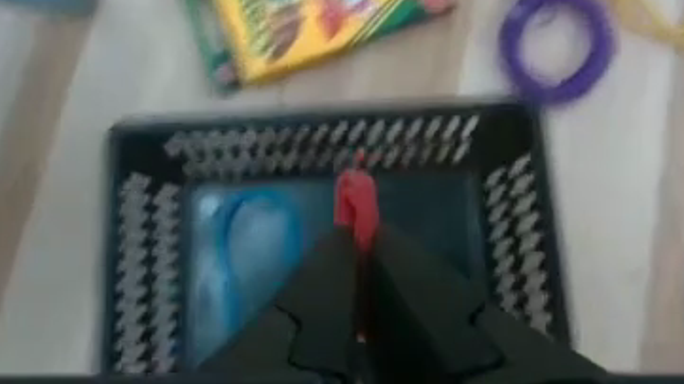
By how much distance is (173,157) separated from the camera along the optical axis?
240 millimetres

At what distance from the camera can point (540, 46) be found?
0.890 feet

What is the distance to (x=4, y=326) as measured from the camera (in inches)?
10.35

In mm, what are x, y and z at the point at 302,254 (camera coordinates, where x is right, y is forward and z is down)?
(-17, 259, 26)

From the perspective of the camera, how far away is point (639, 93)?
267 millimetres

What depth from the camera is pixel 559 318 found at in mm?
203

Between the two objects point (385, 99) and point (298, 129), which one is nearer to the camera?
point (298, 129)

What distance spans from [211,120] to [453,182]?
0.345 ft

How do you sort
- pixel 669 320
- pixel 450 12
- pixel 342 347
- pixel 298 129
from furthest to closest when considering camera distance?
pixel 450 12
pixel 669 320
pixel 298 129
pixel 342 347

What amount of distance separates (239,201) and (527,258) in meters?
0.118

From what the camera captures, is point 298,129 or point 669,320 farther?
point 669,320

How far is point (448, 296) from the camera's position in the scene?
0.078m

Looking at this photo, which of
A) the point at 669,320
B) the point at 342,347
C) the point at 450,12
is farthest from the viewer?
the point at 450,12

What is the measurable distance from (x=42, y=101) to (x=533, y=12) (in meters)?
0.230

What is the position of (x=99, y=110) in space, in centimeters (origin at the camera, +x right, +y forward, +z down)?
(-11.3, 27.6, -3.8)

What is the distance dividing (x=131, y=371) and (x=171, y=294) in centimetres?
3.8

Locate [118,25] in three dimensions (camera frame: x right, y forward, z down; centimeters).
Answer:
(-10.7, 28.2, -8.0)

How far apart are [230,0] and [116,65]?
6.2 centimetres

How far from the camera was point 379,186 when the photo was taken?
0.261m

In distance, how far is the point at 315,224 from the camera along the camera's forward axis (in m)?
0.260

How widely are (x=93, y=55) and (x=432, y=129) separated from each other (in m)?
0.166

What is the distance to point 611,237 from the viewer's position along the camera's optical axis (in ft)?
0.847

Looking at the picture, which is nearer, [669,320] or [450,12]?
[669,320]
